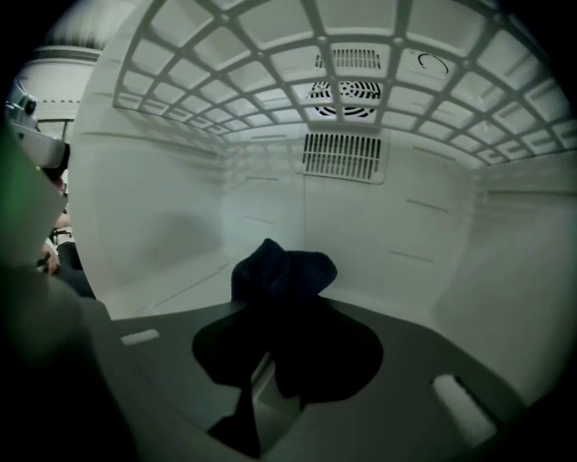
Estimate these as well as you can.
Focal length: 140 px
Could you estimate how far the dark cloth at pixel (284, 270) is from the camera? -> ~0.096m
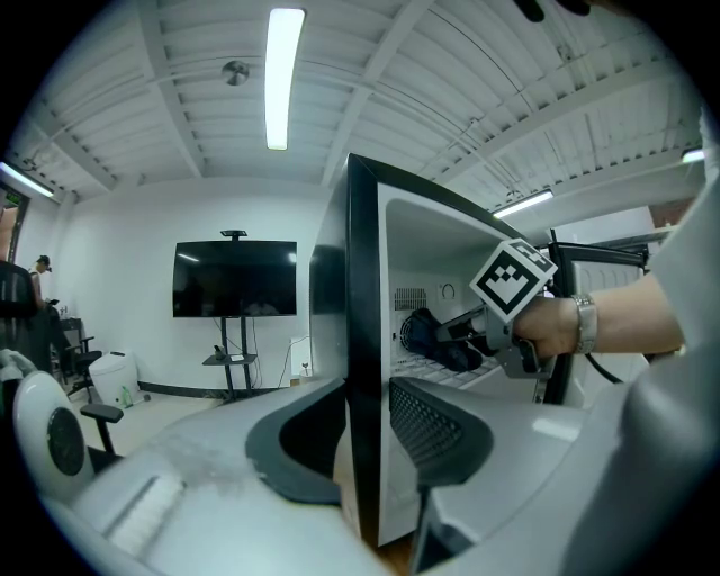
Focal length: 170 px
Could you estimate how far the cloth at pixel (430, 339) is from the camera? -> ~0.273m
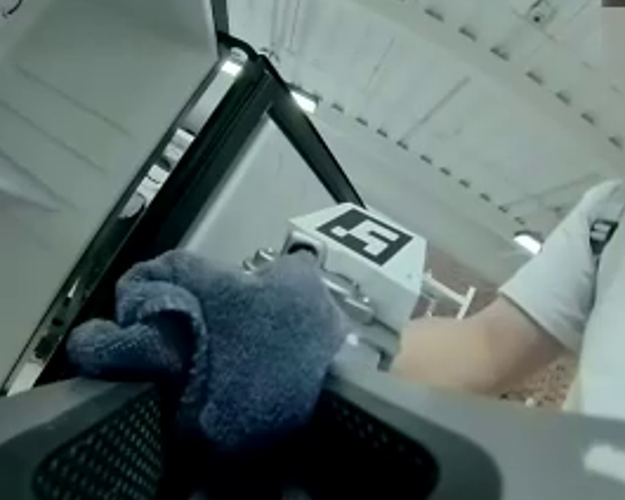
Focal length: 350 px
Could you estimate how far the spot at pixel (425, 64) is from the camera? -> ~2.278m
